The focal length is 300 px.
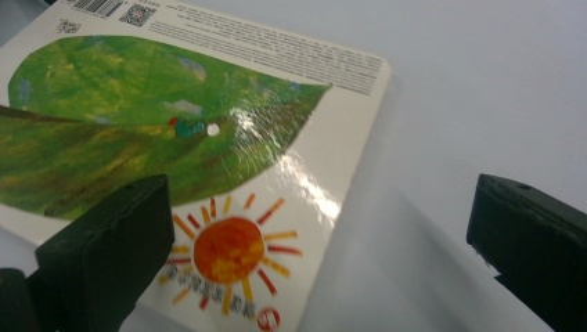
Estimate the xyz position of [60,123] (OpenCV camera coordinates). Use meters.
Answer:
(-0.101, -0.018, 0.130)

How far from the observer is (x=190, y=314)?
0.316ft

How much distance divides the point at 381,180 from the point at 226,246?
0.066 meters

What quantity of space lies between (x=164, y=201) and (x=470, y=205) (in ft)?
0.358

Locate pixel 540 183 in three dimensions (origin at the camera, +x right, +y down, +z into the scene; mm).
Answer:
(99, 7, 119)

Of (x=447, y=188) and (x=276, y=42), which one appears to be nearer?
(x=447, y=188)

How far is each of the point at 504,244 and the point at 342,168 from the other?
0.199 feet

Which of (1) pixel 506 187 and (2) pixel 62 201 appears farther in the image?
(2) pixel 62 201

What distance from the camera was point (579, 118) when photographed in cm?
13.2

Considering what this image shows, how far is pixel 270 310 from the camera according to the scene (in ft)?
0.318

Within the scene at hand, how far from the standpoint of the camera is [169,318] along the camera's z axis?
0.320 ft

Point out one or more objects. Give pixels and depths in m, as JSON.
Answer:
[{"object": "cover", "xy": [229, 249], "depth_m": 0.105}]

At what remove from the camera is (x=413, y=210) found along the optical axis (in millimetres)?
116

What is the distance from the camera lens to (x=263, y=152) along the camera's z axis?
4.82 inches

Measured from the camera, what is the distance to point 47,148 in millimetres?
124

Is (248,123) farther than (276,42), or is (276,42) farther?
(276,42)

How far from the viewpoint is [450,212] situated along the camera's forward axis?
0.115 m

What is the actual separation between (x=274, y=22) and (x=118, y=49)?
83 millimetres
